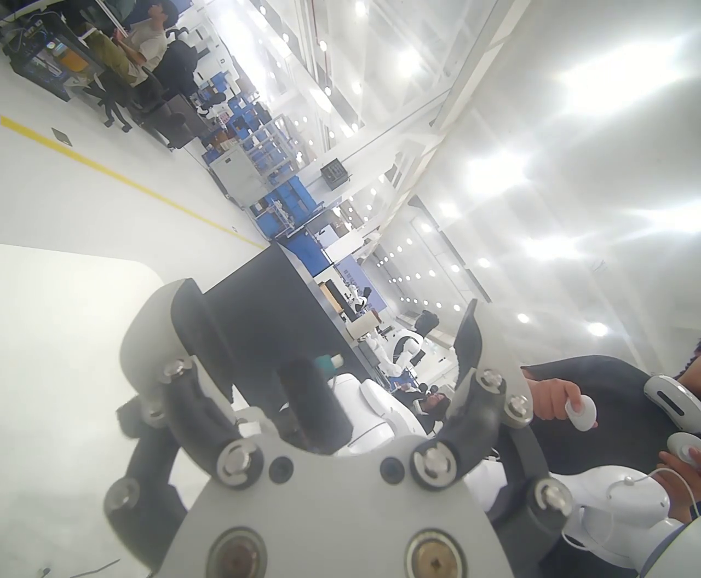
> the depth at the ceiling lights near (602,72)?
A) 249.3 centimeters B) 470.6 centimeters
A) 249.3 centimeters
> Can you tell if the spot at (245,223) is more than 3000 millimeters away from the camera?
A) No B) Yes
B) Yes
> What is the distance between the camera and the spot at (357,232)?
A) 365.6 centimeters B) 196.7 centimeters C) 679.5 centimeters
C) 679.5 centimeters
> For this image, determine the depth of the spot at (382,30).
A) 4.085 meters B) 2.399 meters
A) 4.085 meters
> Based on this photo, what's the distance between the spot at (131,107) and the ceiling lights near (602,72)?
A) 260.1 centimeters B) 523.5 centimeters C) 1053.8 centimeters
B) 523.5 centimeters
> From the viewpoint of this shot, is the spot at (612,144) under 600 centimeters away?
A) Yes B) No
A) Yes
